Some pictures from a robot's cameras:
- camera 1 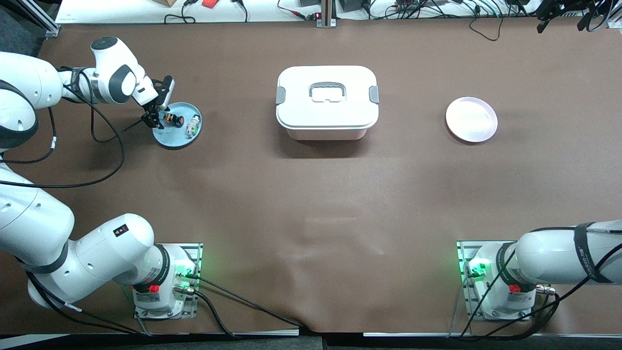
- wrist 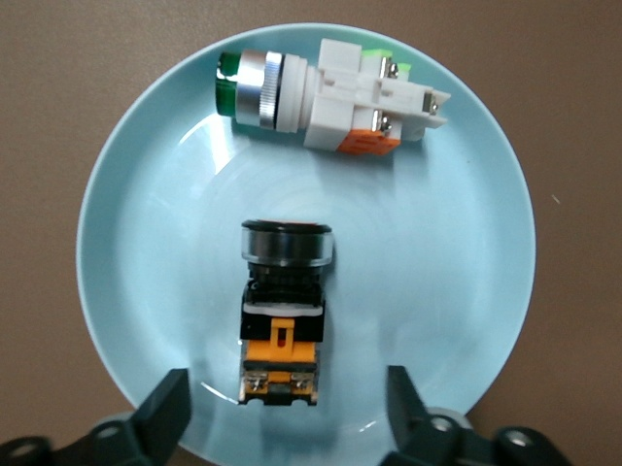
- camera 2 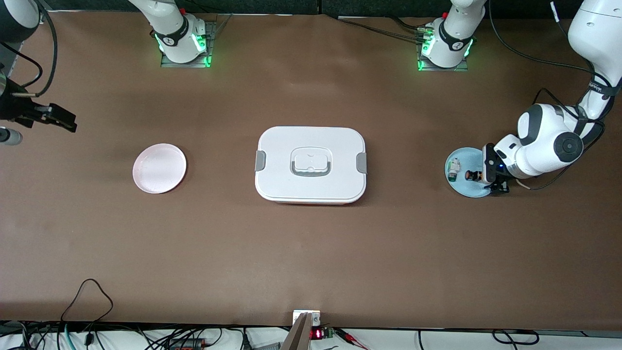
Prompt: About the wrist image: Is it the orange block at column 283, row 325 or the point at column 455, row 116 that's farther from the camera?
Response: The point at column 455, row 116

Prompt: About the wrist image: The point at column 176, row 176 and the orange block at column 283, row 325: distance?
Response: 0.075 meters

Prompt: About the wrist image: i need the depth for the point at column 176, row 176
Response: 0.153 meters

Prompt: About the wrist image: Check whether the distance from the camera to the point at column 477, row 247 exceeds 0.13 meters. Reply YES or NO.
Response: YES

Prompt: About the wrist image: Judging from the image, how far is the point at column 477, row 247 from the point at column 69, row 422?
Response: 0.191 meters

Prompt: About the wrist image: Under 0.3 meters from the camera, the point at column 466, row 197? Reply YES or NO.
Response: YES

